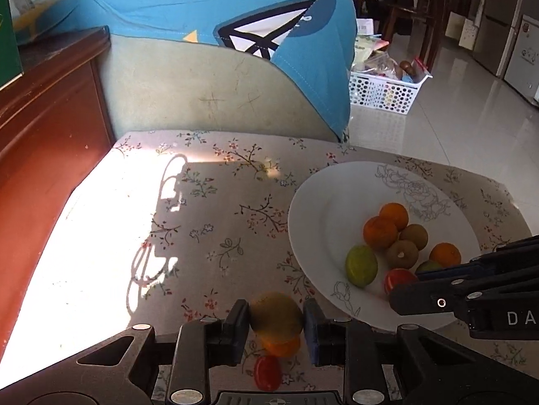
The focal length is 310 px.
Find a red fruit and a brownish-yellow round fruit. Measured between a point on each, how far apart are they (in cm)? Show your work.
Red fruit: pixel (268, 373), depth ≈ 19.8 cm
Brownish-yellow round fruit: pixel (277, 316), depth ≈ 13.6 cm
Offset across the image ≈ 6.0 cm
Depth offset = 19.8 − 13.6 = 6.2 cm
Total distance = √(offset across the image² + depth offset²) = √(6.0² + 6.2²) = 8.6 cm
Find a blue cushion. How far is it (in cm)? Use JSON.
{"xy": [216, 20], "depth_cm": 27.8}
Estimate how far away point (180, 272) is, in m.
0.261
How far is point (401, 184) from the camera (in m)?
0.336
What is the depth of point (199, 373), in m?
0.071
